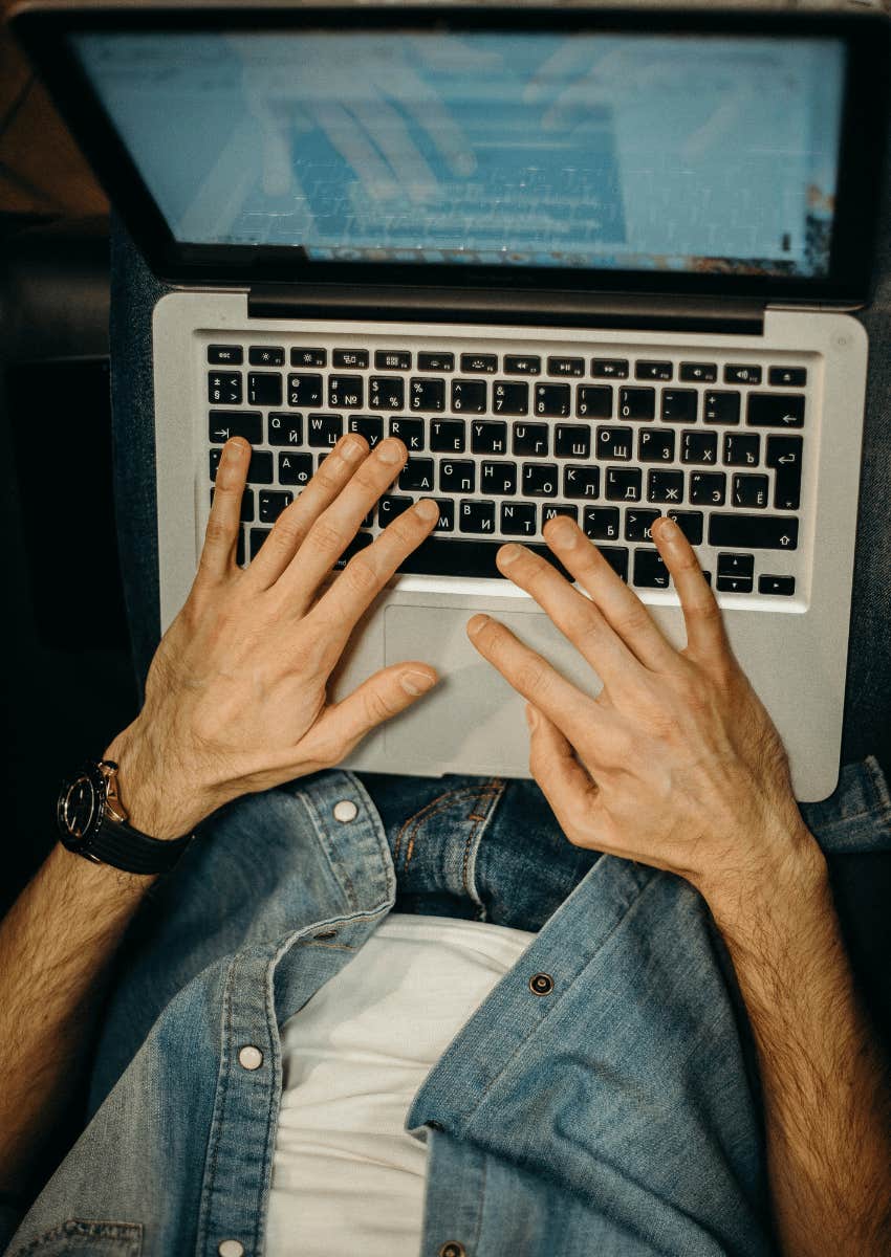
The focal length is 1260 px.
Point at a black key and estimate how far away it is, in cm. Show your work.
Position in the image: (754, 530)
Endpoints: (709, 529), (797, 533)
Span in the image = √((797 − 709)² + (533 − 529)²) = 88 px
Real span ≈ 3.9 cm
Distance = focal length × real span / span in the image = 1260 × 3.9 / 88 = 55.8 cm
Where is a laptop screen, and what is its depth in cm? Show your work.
Position in the image: (490, 142)
Endpoints: (112, 124), (835, 161)
Span in the image = √((835 − 112)² + (161 − 124)²) = 724 px
Real span ≈ 30.4 cm
Distance = focal length × real span / span in the image = 1260 × 30.4 / 724 = 52.9 cm
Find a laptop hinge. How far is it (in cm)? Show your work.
Position in the image: (505, 307)
Endpoints: (248, 300), (761, 314)
Span in the image = √((761 − 248)² + (314 − 300)²) = 513 px
Real span ≈ 23.0 cm
Distance = focal length × real span / span in the image = 1260 × 23.0 / 513 = 56.5 cm
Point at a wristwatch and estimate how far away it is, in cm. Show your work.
Position in the image: (108, 824)
Endpoints: (62, 784), (165, 872)
Span in the image = √((165 − 62)² + (872 − 784)²) = 135 px
Real span ≈ 6.7 cm
Distance = focal length × real span / span in the image = 1260 × 6.7 / 135 = 62.5 cm
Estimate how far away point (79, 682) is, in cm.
78.0
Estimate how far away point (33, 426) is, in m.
0.690
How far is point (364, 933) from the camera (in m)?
0.617
